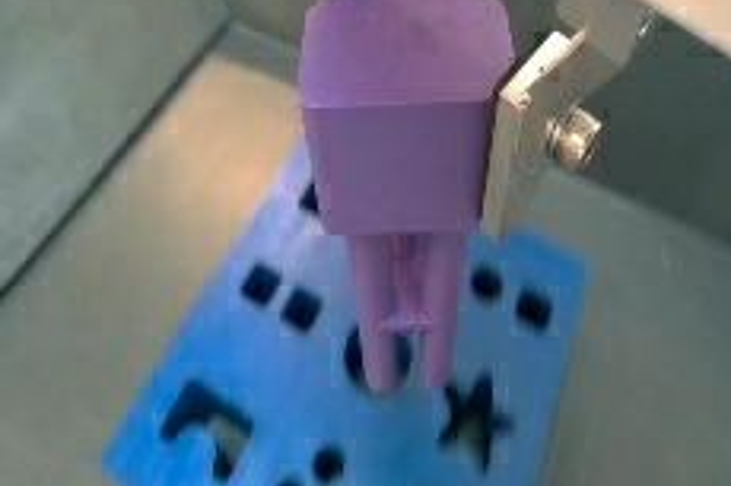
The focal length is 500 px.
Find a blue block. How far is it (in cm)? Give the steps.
Pixel: (259, 436)
Edge pixels: (175, 338), (536, 481)
Span in pixels = √((536 - 175)² + (481 - 338)²) = 388 px
Physical span ≈ 22.9 cm
Distance = focal length × physical span / span in pixels = 500 × 22.9 / 388 = 29.5 cm
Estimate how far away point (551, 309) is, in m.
0.327
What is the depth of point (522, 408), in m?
0.295
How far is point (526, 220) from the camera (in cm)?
41.7
